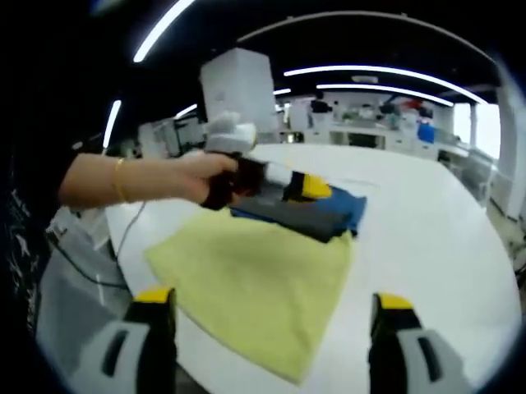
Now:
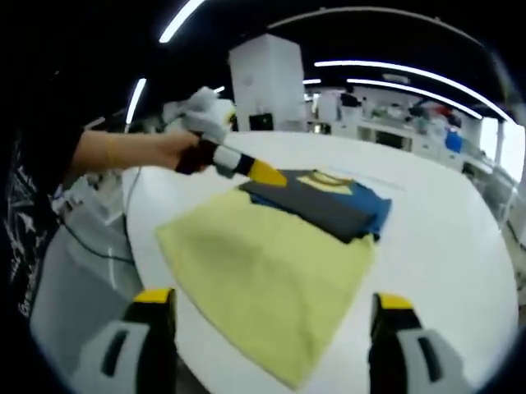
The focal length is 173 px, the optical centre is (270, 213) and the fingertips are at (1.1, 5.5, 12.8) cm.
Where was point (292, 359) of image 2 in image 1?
[290, 356]
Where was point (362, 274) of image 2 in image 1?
[345, 270]
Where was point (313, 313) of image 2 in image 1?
[305, 313]
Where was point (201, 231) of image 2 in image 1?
[189, 249]
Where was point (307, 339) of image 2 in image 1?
[303, 337]
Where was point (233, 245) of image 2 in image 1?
[220, 258]
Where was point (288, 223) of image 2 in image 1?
[269, 231]
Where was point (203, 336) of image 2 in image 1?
[202, 345]
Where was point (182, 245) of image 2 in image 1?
[173, 264]
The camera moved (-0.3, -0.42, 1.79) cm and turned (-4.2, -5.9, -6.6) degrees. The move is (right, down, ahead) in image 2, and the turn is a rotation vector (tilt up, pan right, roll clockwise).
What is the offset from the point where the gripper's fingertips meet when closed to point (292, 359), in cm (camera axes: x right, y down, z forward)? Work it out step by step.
In image 1: (290, 356)
Lens distortion: too large to triangulate
Depth ≈ 12.3 cm
Right of the camera ≈ 2.1 cm
Down from the camera ≈ 14.3 cm
Offset = (right, down, depth) - fingertips = (2.1, 14.3, 12.3) - (1.1, 5.5, 12.8) = (1.0, 8.8, -0.5) cm
Between the fingers? no
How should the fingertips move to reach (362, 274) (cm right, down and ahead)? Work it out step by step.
In image 1: (345, 270)
Lens distortion: too large to triangulate
Depth ≈ 19.7 cm
Right of the camera ≈ 12.2 cm
Down from the camera ≈ 8.1 cm
Offset = (right, down, depth) - fingertips = (12.2, 8.1, 19.7) - (1.1, 5.5, 12.8) = (11.1, 2.6, 6.9) cm
Between the fingers? no
